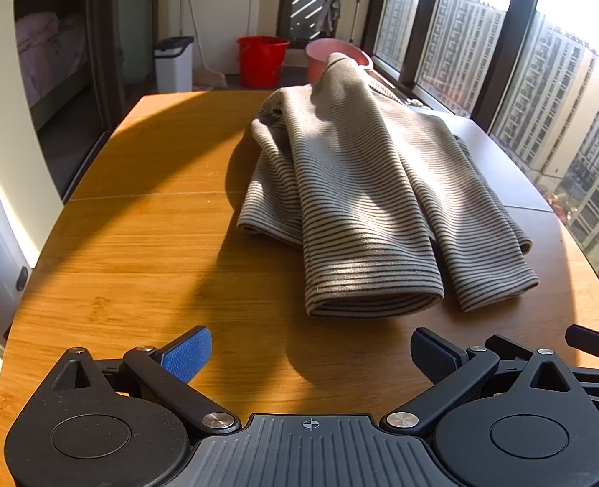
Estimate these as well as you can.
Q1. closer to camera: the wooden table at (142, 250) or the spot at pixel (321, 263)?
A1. the spot at pixel (321, 263)

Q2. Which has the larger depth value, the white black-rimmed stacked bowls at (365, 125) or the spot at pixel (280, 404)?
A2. no white black-rimmed stacked bowls visible

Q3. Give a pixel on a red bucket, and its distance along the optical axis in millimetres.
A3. (262, 62), 1651 mm

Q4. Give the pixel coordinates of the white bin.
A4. (174, 64)

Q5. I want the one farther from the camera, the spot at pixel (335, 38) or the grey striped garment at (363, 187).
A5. the spot at pixel (335, 38)

